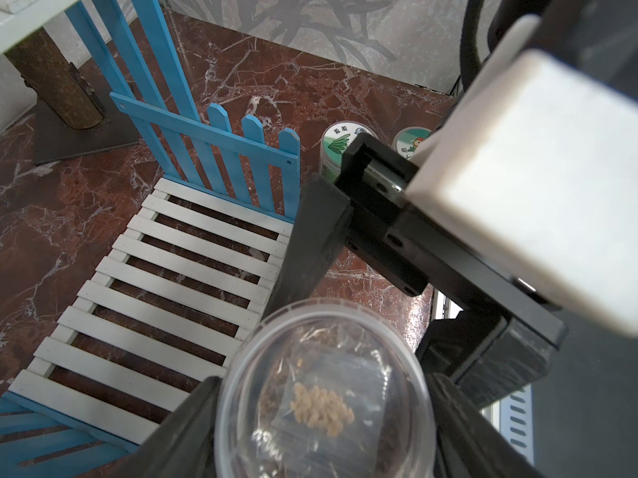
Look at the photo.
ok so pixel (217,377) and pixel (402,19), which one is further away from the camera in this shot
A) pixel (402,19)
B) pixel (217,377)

A) pixel (402,19)

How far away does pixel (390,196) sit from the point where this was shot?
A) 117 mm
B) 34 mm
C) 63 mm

A) 117 mm

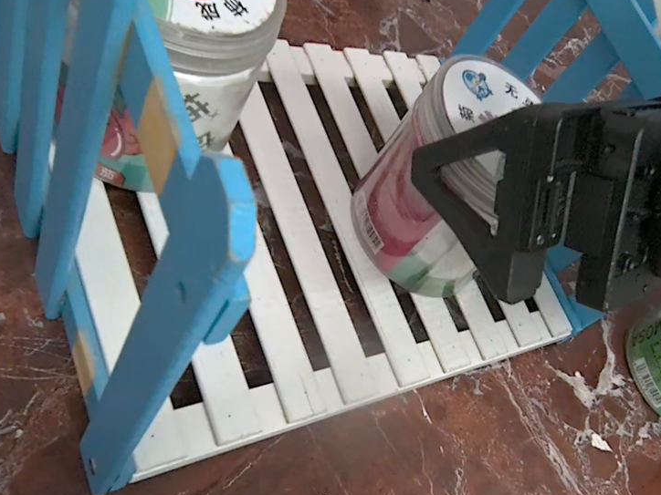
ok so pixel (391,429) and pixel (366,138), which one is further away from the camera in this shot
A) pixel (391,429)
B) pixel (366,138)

B) pixel (366,138)

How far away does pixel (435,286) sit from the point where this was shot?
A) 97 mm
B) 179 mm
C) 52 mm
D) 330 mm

D) 330 mm

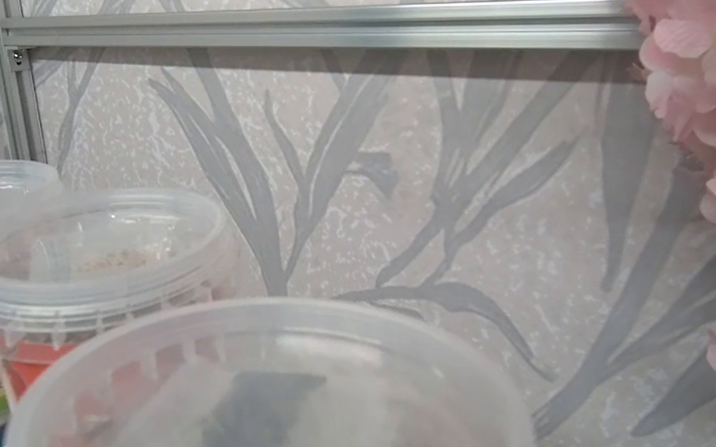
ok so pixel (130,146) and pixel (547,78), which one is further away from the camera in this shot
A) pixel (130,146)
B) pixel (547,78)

A) pixel (130,146)

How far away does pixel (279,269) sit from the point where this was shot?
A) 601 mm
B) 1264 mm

A) 601 mm

